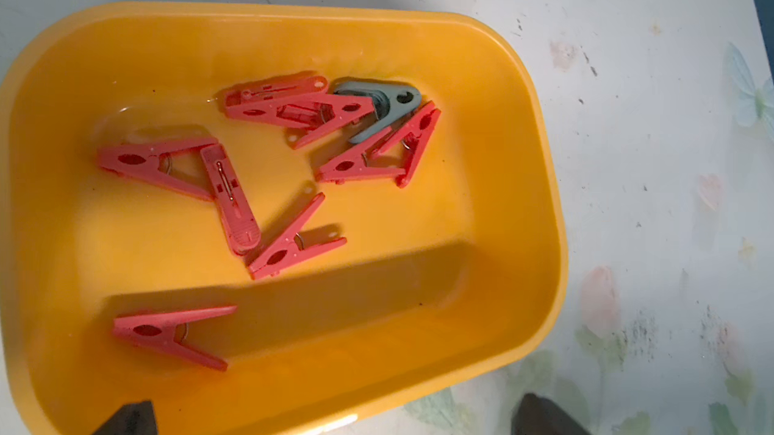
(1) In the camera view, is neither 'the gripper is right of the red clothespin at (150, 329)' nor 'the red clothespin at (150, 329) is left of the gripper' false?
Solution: yes
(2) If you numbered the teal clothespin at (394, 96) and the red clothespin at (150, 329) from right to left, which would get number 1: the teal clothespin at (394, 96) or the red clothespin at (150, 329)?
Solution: the teal clothespin
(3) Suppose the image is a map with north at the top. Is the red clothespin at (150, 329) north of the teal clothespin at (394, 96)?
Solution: no
